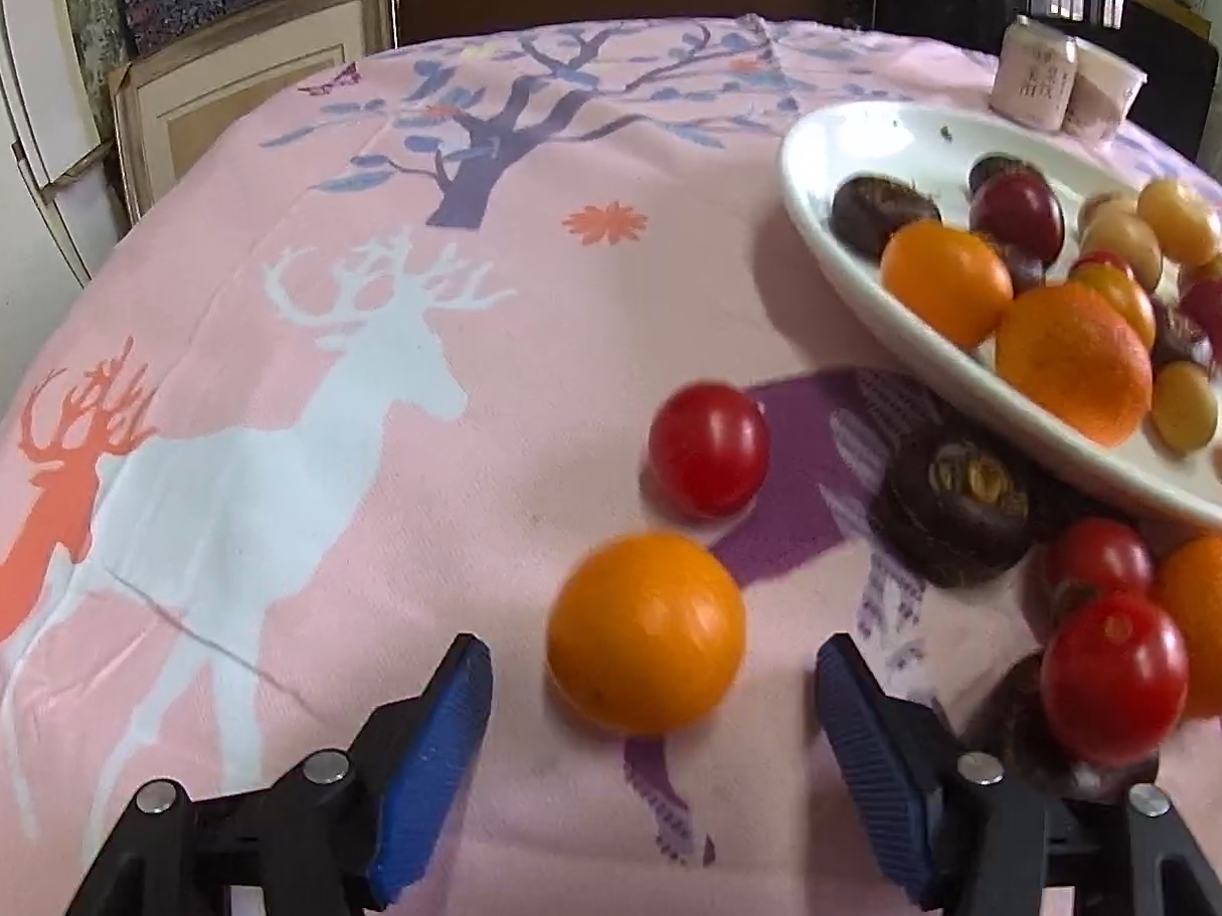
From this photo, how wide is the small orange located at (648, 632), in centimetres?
3.5
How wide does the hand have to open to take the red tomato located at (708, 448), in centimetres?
2.8
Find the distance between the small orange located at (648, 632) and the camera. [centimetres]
9.7
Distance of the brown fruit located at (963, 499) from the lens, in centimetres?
12.7
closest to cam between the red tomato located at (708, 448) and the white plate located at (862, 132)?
red tomato
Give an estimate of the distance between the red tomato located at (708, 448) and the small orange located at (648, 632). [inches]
1.9
